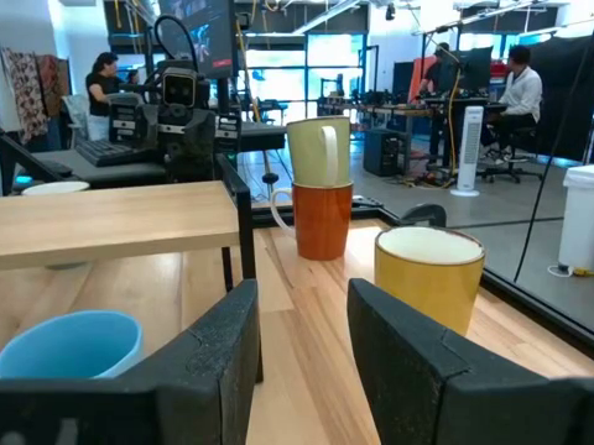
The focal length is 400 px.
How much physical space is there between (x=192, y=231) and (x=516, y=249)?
289.0 centimetres

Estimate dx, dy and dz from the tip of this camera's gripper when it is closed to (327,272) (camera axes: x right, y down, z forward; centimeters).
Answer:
(4.0, 5.4, 47.7)

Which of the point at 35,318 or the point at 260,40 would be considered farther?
the point at 260,40

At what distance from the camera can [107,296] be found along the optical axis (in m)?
0.504

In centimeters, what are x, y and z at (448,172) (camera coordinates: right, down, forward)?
(151.1, -50.2, 411.5)

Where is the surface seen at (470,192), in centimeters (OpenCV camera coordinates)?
(158.2, -27.7, 376.4)

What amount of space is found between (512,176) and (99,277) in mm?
4948

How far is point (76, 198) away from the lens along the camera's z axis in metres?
0.420

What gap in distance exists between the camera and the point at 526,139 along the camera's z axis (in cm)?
412.2

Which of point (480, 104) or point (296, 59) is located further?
point (296, 59)

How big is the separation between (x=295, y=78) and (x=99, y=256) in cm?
452.3

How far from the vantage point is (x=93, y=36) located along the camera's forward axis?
4120 millimetres

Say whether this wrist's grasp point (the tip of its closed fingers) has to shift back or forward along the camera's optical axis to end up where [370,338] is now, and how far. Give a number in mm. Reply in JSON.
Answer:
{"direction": "back", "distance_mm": 20}

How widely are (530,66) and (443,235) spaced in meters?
4.610

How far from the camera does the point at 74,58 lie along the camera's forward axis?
13.527 feet

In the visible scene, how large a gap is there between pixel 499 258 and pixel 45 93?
4.737m

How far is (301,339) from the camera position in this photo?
42.4 cm

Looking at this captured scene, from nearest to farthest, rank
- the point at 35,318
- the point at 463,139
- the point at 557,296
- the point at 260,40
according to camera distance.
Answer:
the point at 35,318 → the point at 557,296 → the point at 463,139 → the point at 260,40

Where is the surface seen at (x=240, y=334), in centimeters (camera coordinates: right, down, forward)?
(-1.0, 2.1, 7.3)

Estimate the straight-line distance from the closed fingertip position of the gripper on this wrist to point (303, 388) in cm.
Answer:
27.3

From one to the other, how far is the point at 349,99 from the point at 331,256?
4255 millimetres

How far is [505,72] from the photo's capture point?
4175 mm

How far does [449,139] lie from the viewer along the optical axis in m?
3.996

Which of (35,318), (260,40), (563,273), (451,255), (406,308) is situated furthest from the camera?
(260,40)

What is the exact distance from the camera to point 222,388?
0.195ft

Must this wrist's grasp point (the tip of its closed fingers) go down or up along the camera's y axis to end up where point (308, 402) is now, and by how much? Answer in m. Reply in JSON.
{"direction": "down", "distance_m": 0.133}
